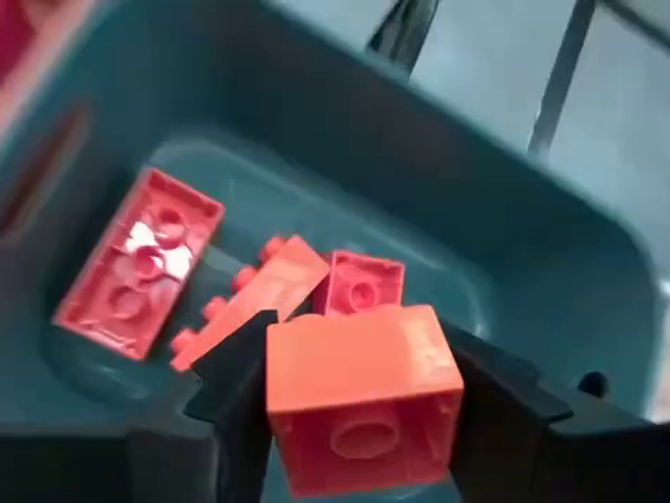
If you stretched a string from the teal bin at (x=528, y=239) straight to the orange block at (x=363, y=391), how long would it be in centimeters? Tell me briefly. The distance from the teal bin at (x=528, y=239) to the orange block at (x=363, y=391) is 16.8 centimeters.
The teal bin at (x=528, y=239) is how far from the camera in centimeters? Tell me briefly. From where the picture was taken, the teal bin at (x=528, y=239) is about 21.6 centimeters away.
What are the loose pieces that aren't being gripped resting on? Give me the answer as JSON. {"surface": "the bottom of a teal plastic bin"}
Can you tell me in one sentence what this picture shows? A dark gripper holds a red toy building brick above a teal plastic bin that has a few more red bricks inside.
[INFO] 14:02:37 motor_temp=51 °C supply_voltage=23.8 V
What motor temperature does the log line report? 51 °C
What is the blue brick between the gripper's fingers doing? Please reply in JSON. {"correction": "The brick between the fingers is red, not blue", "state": "held above the bin"}
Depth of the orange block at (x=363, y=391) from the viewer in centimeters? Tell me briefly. The z-distance from the camera to the orange block at (x=363, y=391) is 7.3 centimeters.
